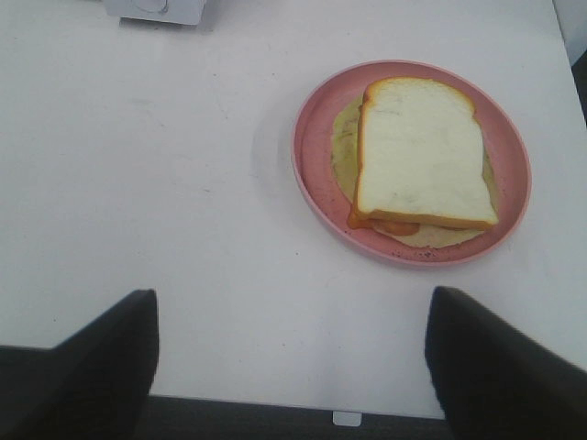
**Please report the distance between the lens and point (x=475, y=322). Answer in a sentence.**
From where the picture was taken, point (x=475, y=322) is about 9.7 centimeters away.

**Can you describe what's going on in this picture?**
A plate of food with a slice of white bread on top sits toward the right side of a pale, mostly empty table. Part of a grey object shows at the top edge, and two dark, blurry gripper fingers reach in from the bottom.

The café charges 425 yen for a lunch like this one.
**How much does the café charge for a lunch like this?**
The café charges 425 yen for it.

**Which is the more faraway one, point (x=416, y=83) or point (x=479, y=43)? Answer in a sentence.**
In this photo, of point (x=416, y=83) and point (x=479, y=43), the more distant one is point (x=479, y=43).

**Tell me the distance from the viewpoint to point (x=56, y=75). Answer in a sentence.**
Seen from the camera, point (x=56, y=75) lies at a depth of 44.7 centimeters.

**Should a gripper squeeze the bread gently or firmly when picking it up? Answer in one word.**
Gently

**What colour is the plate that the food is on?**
The plate is pink.

